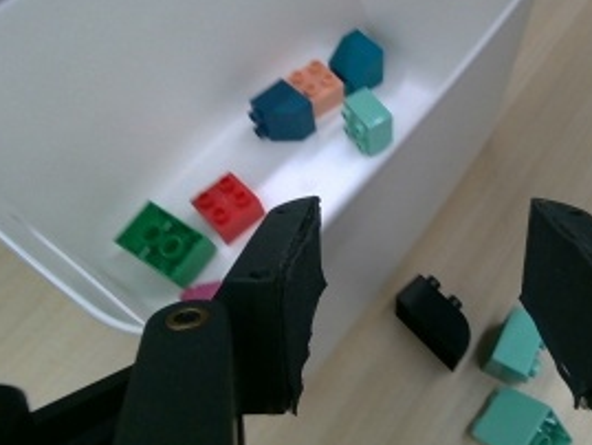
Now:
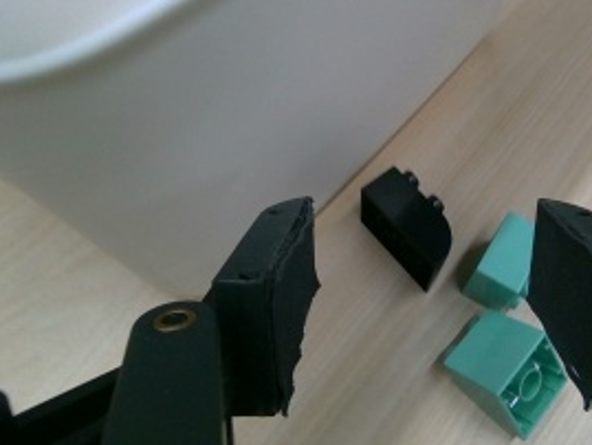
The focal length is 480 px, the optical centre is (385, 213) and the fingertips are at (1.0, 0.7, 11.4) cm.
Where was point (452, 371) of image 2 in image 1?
[479, 440]
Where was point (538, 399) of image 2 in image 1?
out of view
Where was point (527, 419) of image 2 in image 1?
out of view
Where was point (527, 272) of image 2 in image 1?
[532, 355]
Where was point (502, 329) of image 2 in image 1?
[517, 402]
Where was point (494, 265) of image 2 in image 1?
[506, 355]
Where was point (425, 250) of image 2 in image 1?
[449, 342]
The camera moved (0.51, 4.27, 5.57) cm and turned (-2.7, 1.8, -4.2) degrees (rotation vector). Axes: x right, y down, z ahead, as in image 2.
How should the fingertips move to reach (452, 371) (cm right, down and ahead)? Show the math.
Match in image 1: (479, 440)
Lens distortion: small
Corrected for the turn = (479, 440) rotated by (2.7, -1.8, 4.2) degrees = (446, 417)
Shift in y = 417 − 371 = 46 px
Pixels from centre = 417 − 213 = 204 px
Depth = (focal length × move down − pixels from centre × move ahead) / shift = (480 × 4.27 − 204 × 5.57) / 46 = (2049.6 − 1136.28) / 46 = 913.32 / 46 = 19.9 cm
Right of the camera = (x − centre x) × depth / focal length = (452 − 385) × 19.9 / 480 = 2.8 cm
Down from the camera = (y − centre y) × depth / focal length = (371 − 213) × 19.9 / 480 = 6.6 cm
From the fingertips = (right, down, depth) − fingertips = (2.8, 6.6, 19.9) − (1.0, 0.7, 11.4) = (1.8, 5.9, 8.5) cm
Between the fingers? no
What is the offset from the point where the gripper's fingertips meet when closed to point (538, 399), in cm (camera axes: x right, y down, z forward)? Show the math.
Match in image 1: out of view, so can't triangulate
Depth ≈ 19.0 cm
Right of the camera = (x − centre x) × depth / focal length = (538 − 385) × 19.0 / 480 = 6.1 cm
Down from the camera = (y − centre y) × depth / focal length = (399 − 213) × 19.0 / 480 = 7.4 cm
From the fingertips = (right, down, depth) − fingertips = (6.1, 7.4, 19.0) − (1.0, 0.7, 11.4) = (5.1, 6.7, 7.6) cm
Between the fingers? no
